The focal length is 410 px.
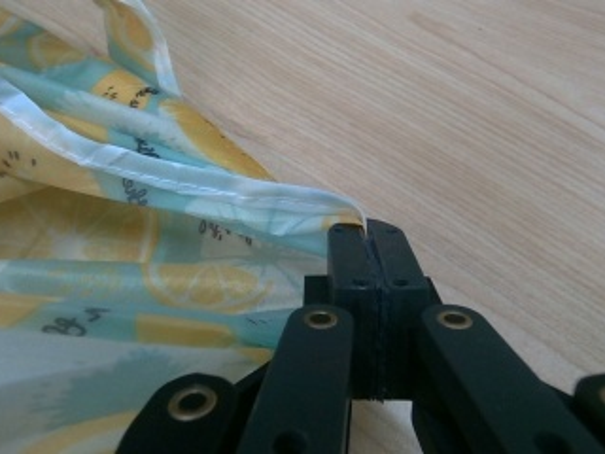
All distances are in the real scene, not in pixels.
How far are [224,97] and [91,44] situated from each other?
0.067 metres

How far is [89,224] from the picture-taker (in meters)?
0.127

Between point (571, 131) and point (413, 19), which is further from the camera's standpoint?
point (413, 19)

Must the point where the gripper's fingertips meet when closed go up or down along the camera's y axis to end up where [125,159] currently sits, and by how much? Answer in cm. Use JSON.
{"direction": "up", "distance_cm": 2.6}

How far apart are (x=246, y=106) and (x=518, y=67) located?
0.109 metres

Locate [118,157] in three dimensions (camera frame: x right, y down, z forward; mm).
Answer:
(-55, -21, 125)

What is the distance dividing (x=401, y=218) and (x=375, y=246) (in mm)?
42

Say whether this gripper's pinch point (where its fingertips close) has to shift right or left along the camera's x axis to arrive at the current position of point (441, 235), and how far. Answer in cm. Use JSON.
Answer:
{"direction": "right", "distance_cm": 2.9}

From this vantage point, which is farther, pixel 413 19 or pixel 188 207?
pixel 413 19

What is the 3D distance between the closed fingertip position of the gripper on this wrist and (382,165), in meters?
0.043

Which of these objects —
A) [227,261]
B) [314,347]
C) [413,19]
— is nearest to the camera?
[314,347]

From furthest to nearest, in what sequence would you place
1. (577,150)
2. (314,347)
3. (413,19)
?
(413,19) > (577,150) > (314,347)

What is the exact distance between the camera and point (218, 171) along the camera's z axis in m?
0.123

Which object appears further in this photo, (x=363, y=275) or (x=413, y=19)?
(x=413, y=19)

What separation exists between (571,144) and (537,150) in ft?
0.043

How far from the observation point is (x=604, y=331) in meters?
0.113

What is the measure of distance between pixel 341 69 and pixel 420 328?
123mm

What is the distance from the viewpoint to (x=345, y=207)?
4.70 inches

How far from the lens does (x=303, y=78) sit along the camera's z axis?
16.2cm

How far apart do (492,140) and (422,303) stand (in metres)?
0.093

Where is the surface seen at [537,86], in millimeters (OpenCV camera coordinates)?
(92, -55, 154)

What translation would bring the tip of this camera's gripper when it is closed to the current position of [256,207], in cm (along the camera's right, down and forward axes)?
(-2.9, -1.2, 0.8)

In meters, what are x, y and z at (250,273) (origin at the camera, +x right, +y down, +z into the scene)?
(-0.014, 0.013, 0.113)

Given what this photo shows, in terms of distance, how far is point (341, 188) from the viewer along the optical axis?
0.138 metres

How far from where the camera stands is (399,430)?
0.103 m

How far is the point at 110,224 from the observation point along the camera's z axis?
12.6 cm

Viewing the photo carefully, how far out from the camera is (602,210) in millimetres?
129
